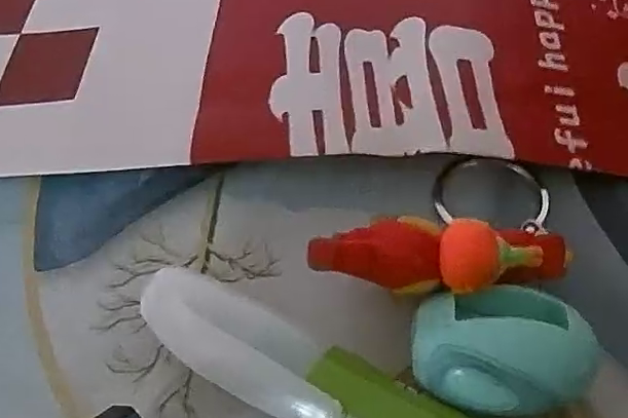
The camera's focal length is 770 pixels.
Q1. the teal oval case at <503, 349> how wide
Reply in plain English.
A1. About 2.7 cm across.

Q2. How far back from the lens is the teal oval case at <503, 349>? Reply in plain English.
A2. The depth is 14.6 cm.

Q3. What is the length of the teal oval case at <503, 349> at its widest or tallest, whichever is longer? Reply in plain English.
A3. I'd guess 3.8 cm.

